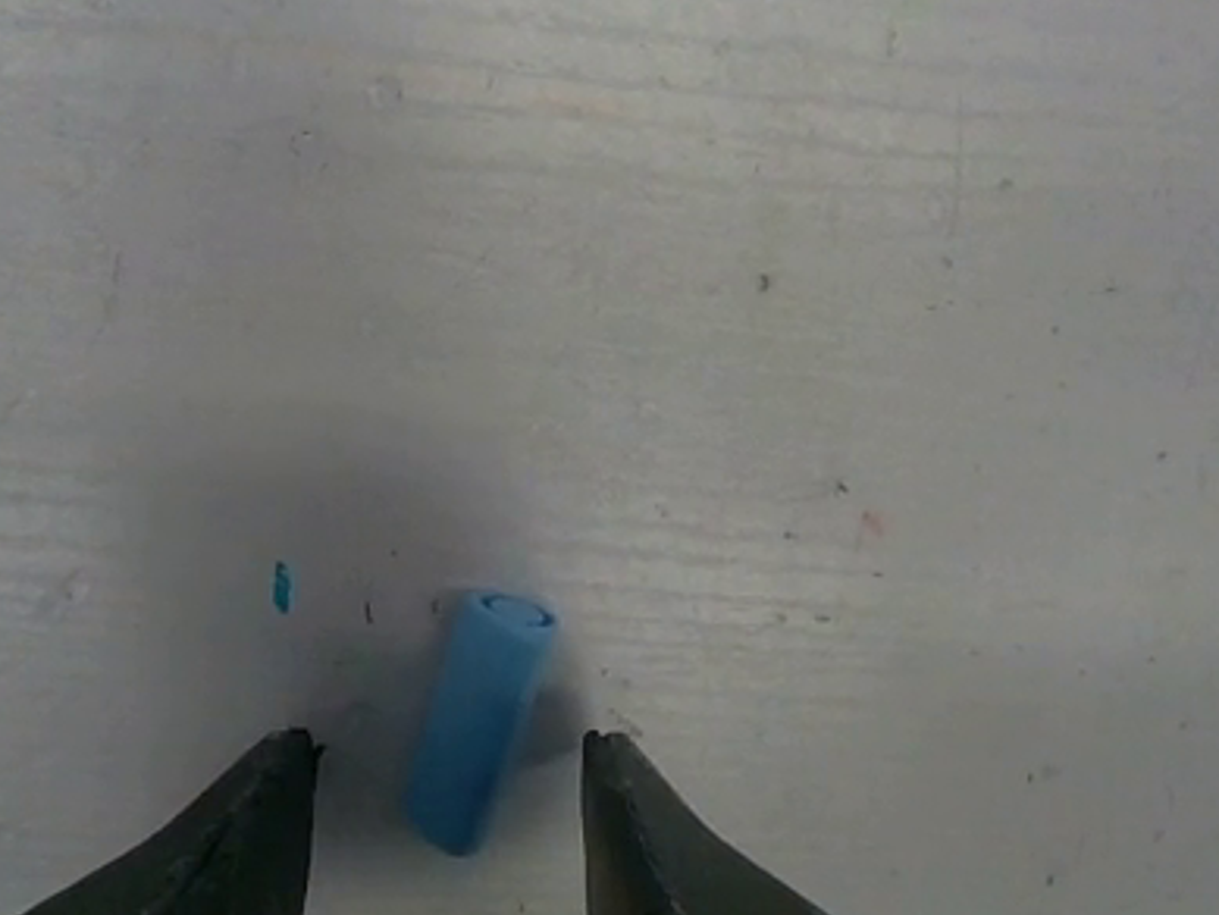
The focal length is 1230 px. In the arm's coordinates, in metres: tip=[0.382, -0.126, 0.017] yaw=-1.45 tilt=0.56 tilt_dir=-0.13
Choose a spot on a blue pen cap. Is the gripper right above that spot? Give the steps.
Blue pen cap: at (506, 634)
Going straight down, the gripper lands at: (454, 753)
Error right in the picture ≈ 0.006 m
Error up in the picture ≈ 0.015 m
Picture right, in the arm's axes = (cos(yaw), sin(yaw)) = (cos(-1.45), sin(-1.45)) = (0.121, -0.993)
Picture up, in the arm's axes = (-sin(yaw), cos(yaw)) = (0.993, 0.121)
Move = error right · picture right + error up · picture up = 0.006 · (0.121, -0.993) + 0.015 · (0.993, 0.121) = (0.016, -0.004) m
New position = tip + move = (0.382, -0.126) + (0.016, -0.004) = (0.398, -0.130) m
Length of the move = √(0.016² + (-0.004)²) = 0.016 m
Lined up (within 0.02 m)? 0.016 < 0.02, so yes
